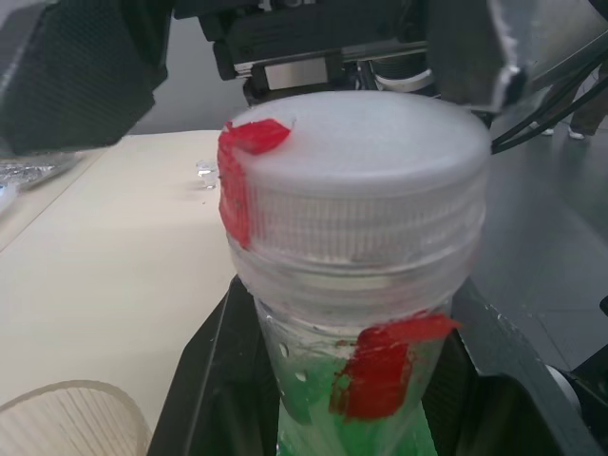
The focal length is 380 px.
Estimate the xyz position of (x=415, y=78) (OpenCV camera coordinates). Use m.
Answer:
(0.079, -0.105, 0.263)

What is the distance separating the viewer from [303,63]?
0.322 ft

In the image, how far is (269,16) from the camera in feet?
0.29

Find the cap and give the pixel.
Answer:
[356,180]

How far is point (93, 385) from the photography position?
13.3 centimetres

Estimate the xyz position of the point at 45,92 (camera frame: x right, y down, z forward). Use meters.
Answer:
(-0.041, -0.021, 0.058)

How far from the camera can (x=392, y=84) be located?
27.0 cm

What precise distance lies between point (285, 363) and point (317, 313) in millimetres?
13

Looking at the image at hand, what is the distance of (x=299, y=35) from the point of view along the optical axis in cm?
9.2

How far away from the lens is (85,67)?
6.3 cm

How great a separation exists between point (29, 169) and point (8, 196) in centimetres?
6.2

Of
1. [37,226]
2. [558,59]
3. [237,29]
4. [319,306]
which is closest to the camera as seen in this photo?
[319,306]

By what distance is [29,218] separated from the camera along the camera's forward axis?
0.40 meters

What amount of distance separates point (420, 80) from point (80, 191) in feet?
1.33

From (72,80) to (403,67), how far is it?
23.8cm

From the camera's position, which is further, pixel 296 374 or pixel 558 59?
pixel 558 59

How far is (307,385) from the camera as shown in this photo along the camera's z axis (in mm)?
61

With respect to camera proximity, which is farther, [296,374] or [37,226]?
[37,226]
